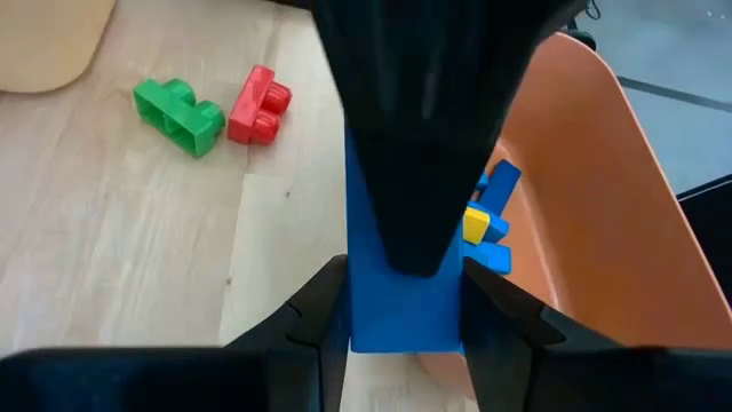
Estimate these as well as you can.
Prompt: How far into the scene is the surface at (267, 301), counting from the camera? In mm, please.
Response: 277 millimeters

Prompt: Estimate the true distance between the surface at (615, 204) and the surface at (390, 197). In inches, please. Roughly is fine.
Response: 11 inches

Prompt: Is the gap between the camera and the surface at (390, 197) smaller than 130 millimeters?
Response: yep

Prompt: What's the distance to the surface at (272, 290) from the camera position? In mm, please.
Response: 281 millimeters

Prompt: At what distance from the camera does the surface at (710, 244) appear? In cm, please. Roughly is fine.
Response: 111 centimeters

